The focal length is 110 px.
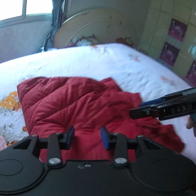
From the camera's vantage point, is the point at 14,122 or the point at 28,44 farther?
the point at 28,44

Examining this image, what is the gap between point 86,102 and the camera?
20.9 cm

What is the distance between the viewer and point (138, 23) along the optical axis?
76.53 inches

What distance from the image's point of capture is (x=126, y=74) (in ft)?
1.484

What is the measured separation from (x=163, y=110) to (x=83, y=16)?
1.577m

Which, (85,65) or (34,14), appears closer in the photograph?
(85,65)

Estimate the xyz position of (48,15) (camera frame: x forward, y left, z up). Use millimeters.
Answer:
(1001, 572, 1018)

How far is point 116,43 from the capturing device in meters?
1.872

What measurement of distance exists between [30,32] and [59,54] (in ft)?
3.114

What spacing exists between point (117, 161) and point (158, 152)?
31 mm

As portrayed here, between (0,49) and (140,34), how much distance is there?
2697mm

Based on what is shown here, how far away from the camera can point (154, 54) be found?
89.94 inches

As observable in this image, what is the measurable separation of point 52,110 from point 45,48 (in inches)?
49.41

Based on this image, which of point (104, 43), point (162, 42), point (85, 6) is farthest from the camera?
point (162, 42)

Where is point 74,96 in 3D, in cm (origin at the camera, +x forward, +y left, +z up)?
(21.8, 4.7, 0.3)

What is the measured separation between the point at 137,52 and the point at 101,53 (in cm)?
33.3

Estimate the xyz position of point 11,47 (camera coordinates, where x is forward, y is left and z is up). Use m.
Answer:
(0.930, 0.988, 0.613)

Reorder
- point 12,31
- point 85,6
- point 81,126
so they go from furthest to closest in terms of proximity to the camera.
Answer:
point 85,6 → point 12,31 → point 81,126

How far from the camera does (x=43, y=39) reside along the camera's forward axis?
1157 mm

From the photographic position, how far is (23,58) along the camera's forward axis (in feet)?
1.468

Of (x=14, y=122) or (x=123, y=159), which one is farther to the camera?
(x=14, y=122)

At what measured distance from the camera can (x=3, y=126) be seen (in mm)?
192

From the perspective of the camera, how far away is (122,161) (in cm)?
6.1
